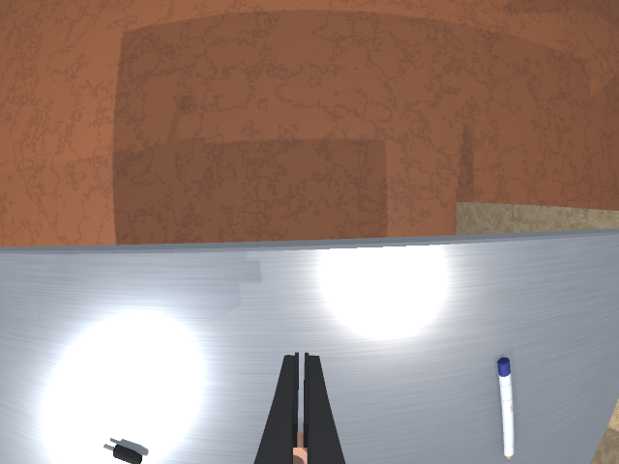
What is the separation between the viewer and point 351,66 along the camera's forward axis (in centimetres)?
96.7

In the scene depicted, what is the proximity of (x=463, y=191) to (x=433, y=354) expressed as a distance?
3.158 feet

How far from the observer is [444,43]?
0.967 meters

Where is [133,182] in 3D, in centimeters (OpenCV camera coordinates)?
(-58.1, -16.5, 97.7)

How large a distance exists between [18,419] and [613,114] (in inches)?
80.58

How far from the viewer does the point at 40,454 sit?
19.4 cm

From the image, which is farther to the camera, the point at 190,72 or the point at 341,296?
the point at 190,72

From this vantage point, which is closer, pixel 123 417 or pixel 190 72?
pixel 123 417

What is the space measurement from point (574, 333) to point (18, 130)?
1658 mm

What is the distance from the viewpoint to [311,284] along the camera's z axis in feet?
0.609

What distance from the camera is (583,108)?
3.308 feet

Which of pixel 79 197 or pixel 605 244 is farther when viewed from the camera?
pixel 79 197

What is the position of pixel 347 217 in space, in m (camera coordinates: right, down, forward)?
(0.118, -0.046, 1.016)

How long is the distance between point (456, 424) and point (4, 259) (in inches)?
14.46

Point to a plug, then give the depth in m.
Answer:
(124, 453), 0.184 m

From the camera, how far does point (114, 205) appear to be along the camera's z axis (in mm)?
981

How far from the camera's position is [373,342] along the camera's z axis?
0.191 metres

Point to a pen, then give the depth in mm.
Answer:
[506,405], 193 mm

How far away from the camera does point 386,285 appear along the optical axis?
187mm
